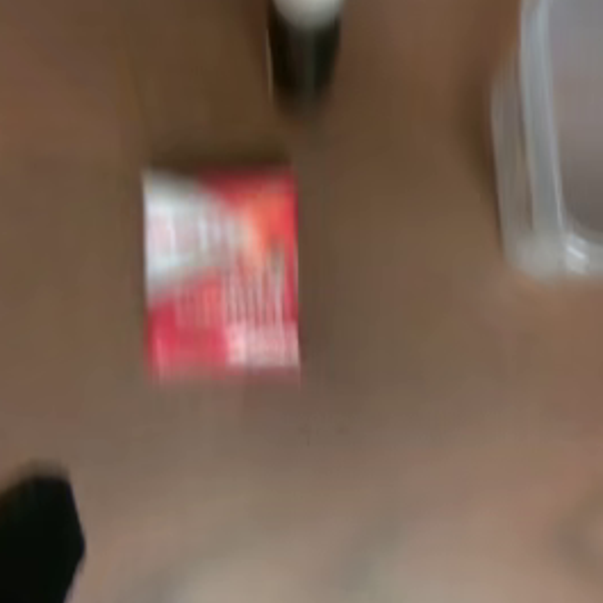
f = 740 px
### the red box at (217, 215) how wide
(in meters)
around 0.066 meters

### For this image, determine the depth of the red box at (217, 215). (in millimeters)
around 335 millimeters

